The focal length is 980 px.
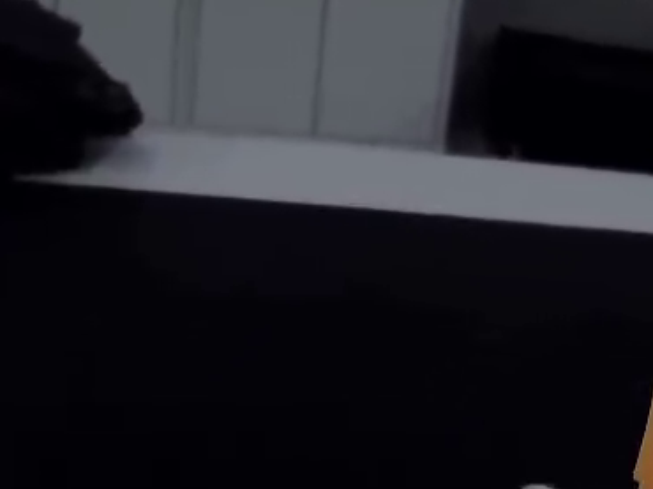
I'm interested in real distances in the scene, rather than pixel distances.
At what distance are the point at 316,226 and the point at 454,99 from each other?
3.44m

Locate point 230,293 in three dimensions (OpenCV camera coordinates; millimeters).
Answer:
(-67, 35, 681)

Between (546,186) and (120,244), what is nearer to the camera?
(120,244)

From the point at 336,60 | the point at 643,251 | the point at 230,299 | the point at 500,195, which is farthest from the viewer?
the point at 336,60

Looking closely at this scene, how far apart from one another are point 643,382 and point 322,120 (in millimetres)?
3076

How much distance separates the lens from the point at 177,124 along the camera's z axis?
3.61 meters

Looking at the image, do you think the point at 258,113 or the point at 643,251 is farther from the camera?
the point at 258,113

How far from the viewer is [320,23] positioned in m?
3.48

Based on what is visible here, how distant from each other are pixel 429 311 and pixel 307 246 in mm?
136

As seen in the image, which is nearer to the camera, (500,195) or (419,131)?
(500,195)

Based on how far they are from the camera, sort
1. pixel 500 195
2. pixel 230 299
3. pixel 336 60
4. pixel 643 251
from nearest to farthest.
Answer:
pixel 230 299, pixel 643 251, pixel 500 195, pixel 336 60

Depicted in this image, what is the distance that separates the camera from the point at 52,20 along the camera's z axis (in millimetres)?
979

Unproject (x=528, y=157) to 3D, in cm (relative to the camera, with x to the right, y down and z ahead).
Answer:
(73.5, -31.4, 346.2)

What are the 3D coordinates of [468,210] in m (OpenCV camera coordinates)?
(0.139, -0.033, 0.945)

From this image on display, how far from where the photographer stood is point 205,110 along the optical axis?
3.61 m

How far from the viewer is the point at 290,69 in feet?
11.66

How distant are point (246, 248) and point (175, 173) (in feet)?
0.80

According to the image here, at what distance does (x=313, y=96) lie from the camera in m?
3.60

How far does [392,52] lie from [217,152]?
2.57m

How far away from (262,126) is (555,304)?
117.52 inches

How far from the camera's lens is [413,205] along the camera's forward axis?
37.17 inches

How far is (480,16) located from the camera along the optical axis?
13.227 ft

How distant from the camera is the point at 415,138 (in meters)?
3.67
